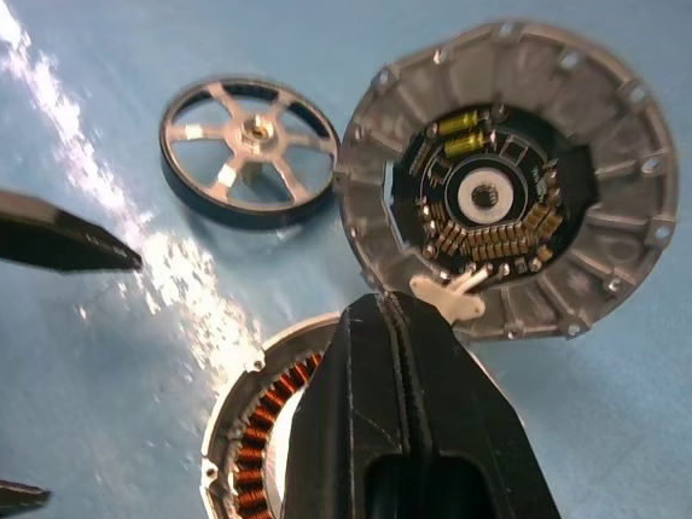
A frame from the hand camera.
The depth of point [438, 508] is 63 mm.
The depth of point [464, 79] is 136 mm.
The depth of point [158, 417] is 182 mm.
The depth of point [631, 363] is 200 mm.
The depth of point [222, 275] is 219 mm.
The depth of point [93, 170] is 254 mm.
